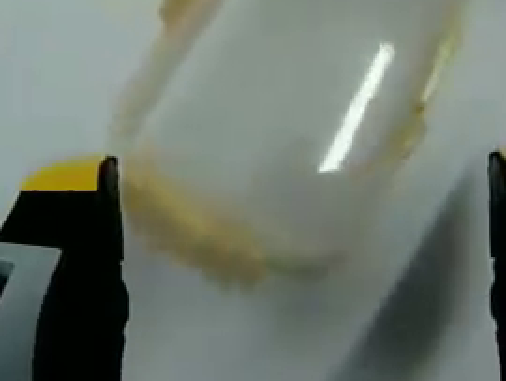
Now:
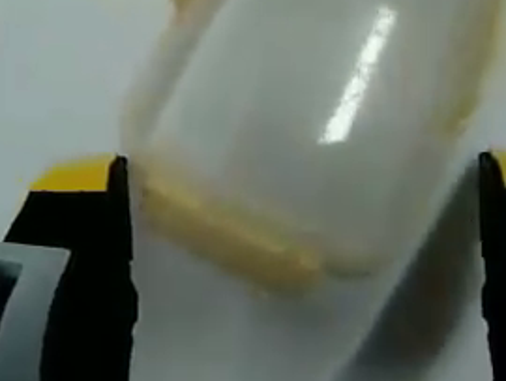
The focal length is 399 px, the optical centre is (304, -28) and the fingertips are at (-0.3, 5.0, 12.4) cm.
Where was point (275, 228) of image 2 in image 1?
[250, 232]
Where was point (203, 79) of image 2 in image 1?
[185, 91]
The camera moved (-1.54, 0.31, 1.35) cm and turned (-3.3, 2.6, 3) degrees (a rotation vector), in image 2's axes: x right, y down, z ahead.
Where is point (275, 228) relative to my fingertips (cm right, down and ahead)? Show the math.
In image 1: (250, 232)
Lens distortion: too large to triangulate
Estimated depth ≈ 11.2 cm
Right of the camera ≈ -1.0 cm
Down from the camera ≈ 8.5 cm
From the fingertips = (right, down, depth) - fingertips = (-1.0, 8.5, 11.2) - (-0.3, 5.0, 12.4) = (-0.7, 3.5, -1.2) cm
Between the fingers? no
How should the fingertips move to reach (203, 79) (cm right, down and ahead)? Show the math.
In image 1: (185, 91)
Lens distortion: too large to triangulate
Estimated depth ≈ 13.8 cm
Right of the camera ≈ -3.7 cm
Down from the camera ≈ 3.9 cm
From the fingertips = (right, down, depth) - fingertips = (-3.7, 3.9, 13.8) - (-0.3, 5.0, 12.4) = (-3.4, -1.1, 1.4) cm
Between the fingers? maybe
